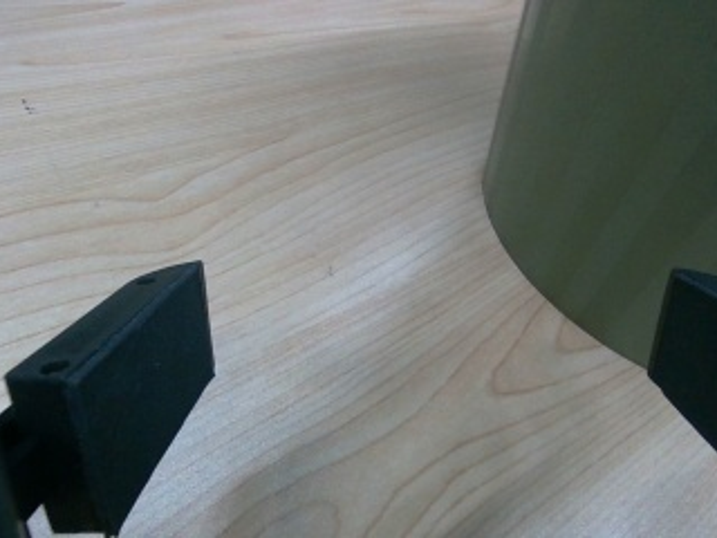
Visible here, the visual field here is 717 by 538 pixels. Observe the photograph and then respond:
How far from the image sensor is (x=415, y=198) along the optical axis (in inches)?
7.34

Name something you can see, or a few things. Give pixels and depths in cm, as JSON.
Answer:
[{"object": "bucket wall", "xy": [697, 146], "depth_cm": 10.3}]

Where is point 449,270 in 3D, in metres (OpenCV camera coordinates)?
(0.031, 0.000, 0.164)

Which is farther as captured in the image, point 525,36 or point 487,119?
point 487,119

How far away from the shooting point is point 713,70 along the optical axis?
0.311 ft

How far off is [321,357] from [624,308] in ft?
0.29

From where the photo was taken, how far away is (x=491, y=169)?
18.0 centimetres

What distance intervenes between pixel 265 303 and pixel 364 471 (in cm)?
5.7

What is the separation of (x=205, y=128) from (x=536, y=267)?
5.54 inches

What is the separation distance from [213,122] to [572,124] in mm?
142

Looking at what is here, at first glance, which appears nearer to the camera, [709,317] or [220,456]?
[709,317]

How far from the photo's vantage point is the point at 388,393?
13.2 centimetres

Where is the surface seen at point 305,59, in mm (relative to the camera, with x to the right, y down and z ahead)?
(-27, -107, 250)

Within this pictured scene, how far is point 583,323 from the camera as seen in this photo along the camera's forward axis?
0.494 feet

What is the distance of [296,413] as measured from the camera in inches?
4.97

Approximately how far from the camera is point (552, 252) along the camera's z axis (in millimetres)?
150

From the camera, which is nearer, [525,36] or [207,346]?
[207,346]

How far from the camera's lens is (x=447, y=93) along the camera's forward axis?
0.795ft
